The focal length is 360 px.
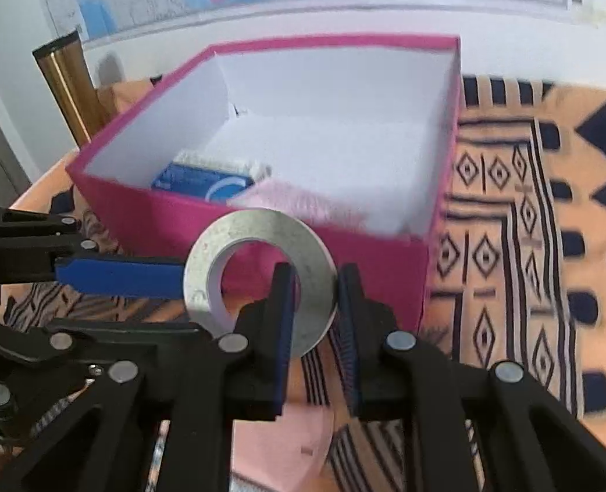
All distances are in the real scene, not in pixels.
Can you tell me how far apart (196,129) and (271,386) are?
381mm

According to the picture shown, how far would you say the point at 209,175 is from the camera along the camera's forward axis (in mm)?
327

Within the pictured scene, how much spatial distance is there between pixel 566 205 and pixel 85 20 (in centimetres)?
78.8

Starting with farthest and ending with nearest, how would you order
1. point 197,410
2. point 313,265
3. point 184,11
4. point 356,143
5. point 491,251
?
1. point 184,11
2. point 356,143
3. point 491,251
4. point 313,265
5. point 197,410

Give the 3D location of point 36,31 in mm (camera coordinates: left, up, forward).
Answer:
(661, 476, 567)

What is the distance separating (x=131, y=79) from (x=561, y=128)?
2.183 feet

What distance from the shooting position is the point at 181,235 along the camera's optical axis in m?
0.229

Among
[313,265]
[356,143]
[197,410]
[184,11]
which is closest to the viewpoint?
[197,410]

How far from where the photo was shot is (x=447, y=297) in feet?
0.765

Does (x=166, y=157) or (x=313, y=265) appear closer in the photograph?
(x=313, y=265)

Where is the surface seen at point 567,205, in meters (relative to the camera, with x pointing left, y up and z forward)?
(-0.233, 0.026, 0.253)

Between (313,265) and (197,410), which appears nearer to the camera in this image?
(197,410)

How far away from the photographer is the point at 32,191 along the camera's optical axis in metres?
0.450

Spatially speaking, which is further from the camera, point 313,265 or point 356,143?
point 356,143

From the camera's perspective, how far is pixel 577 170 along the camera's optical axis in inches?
10.57

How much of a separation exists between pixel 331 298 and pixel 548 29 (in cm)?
34.1

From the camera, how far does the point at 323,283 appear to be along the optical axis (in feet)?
0.393

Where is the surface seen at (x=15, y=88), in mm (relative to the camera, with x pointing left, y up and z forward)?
(970, 466, 817)

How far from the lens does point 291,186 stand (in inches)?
12.99

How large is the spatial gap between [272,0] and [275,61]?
0.081m

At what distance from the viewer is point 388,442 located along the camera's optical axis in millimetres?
179

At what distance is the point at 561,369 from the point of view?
172mm

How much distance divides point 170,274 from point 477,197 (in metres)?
0.258
